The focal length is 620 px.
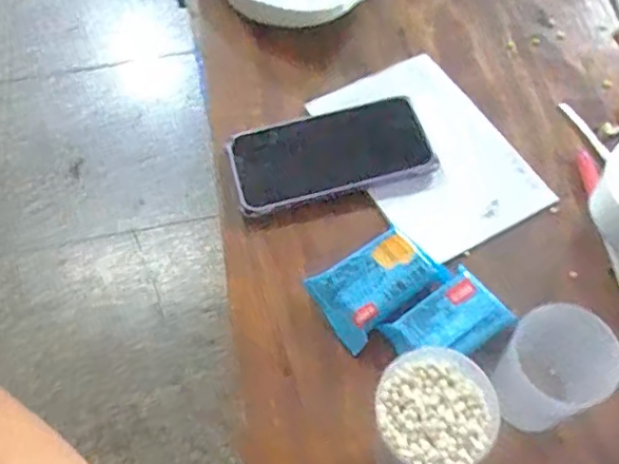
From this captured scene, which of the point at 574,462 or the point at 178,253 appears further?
the point at 178,253

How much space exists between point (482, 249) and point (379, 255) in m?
0.087

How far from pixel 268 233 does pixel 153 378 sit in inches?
38.82

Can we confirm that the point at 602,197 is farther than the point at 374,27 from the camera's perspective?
No

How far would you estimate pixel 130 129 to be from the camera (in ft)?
5.761

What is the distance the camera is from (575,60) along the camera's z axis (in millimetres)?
563

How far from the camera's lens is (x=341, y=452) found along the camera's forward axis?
392mm

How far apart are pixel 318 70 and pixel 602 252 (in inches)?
11.60

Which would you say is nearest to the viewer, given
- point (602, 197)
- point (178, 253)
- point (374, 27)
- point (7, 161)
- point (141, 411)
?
point (602, 197)

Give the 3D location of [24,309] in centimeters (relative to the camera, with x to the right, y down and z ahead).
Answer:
(-65.9, 18.0, 147.2)

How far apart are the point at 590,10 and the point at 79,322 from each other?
1.238 meters

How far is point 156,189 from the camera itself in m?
1.597

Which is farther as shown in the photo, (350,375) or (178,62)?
(178,62)

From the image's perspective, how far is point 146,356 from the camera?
1.396 metres

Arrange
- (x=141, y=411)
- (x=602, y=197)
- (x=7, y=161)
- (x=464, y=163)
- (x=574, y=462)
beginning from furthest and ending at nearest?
(x=7, y=161) → (x=141, y=411) → (x=464, y=163) → (x=602, y=197) → (x=574, y=462)

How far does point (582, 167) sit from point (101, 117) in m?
1.524

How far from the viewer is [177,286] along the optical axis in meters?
1.446

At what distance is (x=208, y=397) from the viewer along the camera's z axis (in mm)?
1319

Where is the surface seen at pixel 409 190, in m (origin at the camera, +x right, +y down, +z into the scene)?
(0.080, -0.033, 0.492)

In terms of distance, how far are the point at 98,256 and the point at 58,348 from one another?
230 mm

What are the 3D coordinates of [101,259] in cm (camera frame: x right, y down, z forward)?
(-49.7, 6.7, 151.4)

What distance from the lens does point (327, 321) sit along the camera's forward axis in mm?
440

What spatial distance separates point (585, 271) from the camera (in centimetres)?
45.8
